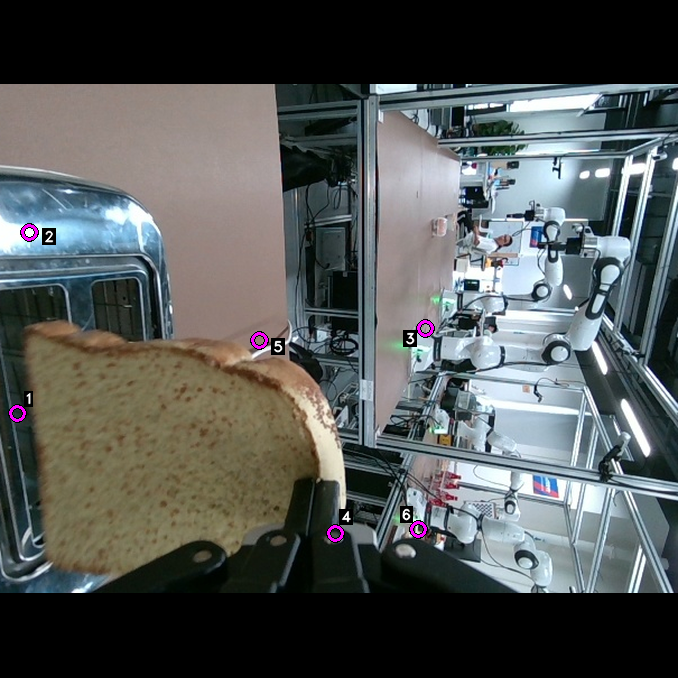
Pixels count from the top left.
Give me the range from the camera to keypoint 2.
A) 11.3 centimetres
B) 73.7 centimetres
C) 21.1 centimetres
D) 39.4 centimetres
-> C
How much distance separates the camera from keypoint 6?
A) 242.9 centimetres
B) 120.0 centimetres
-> A
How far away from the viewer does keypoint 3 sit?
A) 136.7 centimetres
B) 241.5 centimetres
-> B
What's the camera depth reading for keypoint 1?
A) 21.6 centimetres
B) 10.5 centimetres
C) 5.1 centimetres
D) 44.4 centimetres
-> A
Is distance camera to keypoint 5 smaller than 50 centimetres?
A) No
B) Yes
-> A
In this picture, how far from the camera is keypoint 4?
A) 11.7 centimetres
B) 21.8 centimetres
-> A
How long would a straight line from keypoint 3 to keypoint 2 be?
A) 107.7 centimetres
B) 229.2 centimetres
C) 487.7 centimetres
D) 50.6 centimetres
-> B
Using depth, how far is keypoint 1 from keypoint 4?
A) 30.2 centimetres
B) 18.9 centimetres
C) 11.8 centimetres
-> B
